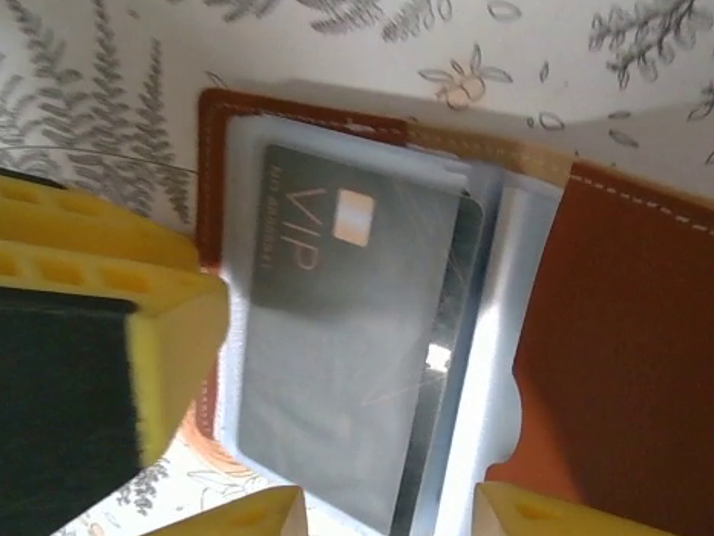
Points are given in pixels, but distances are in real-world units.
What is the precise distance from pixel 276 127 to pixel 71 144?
3.33 inches

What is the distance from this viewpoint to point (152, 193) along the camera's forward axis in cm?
17.8

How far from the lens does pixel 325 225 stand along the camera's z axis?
0.138m

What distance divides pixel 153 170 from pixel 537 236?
111 millimetres

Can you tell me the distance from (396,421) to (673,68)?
0.094 m

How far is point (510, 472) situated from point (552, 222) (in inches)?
2.35

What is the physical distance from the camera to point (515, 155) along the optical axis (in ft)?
0.404

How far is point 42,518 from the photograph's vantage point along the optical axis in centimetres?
10.7

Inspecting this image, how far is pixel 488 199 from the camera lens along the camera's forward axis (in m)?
0.123

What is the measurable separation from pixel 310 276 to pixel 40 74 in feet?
0.380

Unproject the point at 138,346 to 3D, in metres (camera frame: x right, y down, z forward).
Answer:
(-0.038, 0.014, 0.104)

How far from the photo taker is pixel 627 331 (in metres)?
0.112

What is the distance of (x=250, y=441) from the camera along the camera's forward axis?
16.6 cm

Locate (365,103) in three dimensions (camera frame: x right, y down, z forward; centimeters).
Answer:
(0.2, -3.7, 13.7)

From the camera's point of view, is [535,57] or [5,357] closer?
[5,357]

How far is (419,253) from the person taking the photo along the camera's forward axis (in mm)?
129

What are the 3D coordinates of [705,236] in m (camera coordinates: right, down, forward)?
(0.062, -0.006, 0.103)

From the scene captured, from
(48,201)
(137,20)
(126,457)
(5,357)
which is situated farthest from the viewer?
(137,20)

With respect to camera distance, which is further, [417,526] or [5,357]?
[417,526]

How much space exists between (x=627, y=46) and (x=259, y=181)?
0.276 feet

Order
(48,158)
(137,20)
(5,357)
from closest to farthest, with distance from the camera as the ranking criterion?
1. (5,357)
2. (137,20)
3. (48,158)

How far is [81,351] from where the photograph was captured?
0.099 m

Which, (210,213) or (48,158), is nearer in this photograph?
(210,213)
